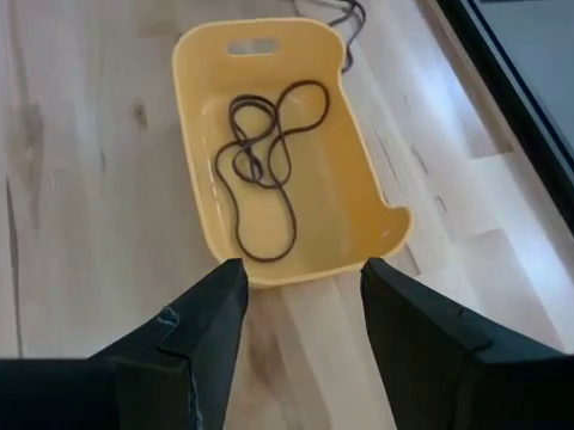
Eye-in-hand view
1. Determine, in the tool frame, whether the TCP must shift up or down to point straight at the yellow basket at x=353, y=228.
down
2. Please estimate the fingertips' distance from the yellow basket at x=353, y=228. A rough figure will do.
approx. 14 centimetres
